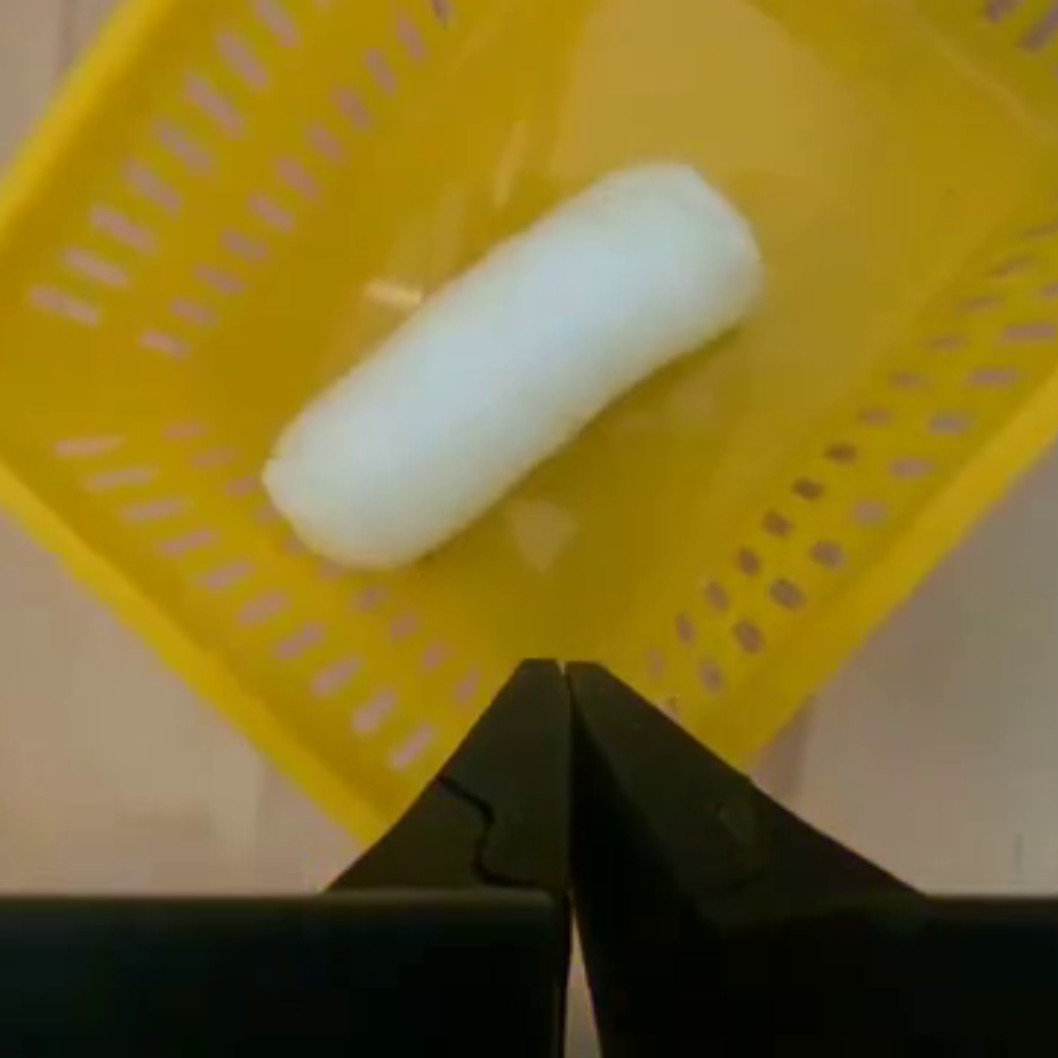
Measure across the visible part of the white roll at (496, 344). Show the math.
Physical span ≈ 2.9 cm
Edges: (452, 284), (568, 439)
Span in the image = √((568 − 452)² + (439 − 284)²) = 194 px
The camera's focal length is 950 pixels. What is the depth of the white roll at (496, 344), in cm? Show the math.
Depth = focal length × physical span / span in the image = 950 × 2.9 / 194 = 14.2 cm
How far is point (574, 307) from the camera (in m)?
0.138
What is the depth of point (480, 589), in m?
0.166
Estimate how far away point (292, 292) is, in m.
0.164
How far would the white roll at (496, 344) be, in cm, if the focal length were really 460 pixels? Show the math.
Depth = focal length × physical span / span in the image = 460 × 2.9 / 194 = 6.9 cm
